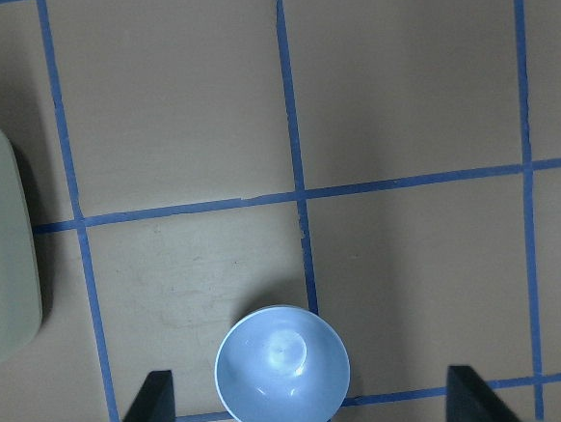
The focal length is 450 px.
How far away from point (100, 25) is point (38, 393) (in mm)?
411

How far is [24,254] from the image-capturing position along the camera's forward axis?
17.59 inches

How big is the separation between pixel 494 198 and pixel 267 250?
24.9 cm

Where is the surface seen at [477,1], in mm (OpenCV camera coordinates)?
(199, -212, 458)

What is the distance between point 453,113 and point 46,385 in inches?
21.20

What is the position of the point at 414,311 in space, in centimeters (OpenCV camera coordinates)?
(14.8, 11.1, 49.4)

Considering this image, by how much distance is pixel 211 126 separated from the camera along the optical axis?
0.470m

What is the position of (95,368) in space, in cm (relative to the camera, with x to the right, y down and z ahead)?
(-20.9, 17.8, 49.9)

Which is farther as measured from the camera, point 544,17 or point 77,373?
point 77,373

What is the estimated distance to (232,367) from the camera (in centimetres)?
47.7

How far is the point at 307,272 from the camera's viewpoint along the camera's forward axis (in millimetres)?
490

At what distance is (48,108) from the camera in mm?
467

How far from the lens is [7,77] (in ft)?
1.521

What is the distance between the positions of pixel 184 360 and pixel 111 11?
0.381 metres

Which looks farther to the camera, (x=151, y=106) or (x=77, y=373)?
(x=77, y=373)

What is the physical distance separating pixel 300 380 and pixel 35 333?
0.288 metres

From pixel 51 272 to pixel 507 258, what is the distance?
498 millimetres

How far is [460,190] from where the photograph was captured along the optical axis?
1.569 ft

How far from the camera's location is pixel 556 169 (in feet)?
1.562

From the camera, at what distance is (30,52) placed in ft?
1.512
